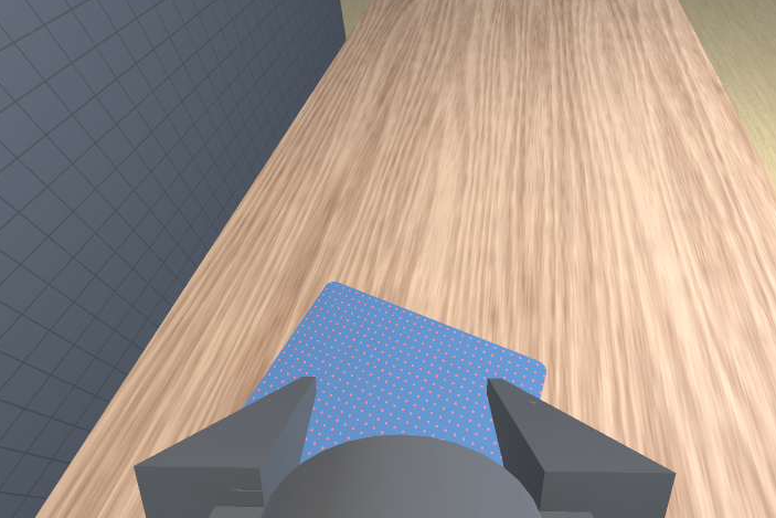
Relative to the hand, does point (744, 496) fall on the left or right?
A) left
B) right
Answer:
B
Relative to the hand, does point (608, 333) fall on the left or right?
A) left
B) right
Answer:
B
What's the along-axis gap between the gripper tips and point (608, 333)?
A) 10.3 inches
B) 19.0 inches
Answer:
A
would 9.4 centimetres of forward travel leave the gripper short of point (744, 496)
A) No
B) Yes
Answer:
B
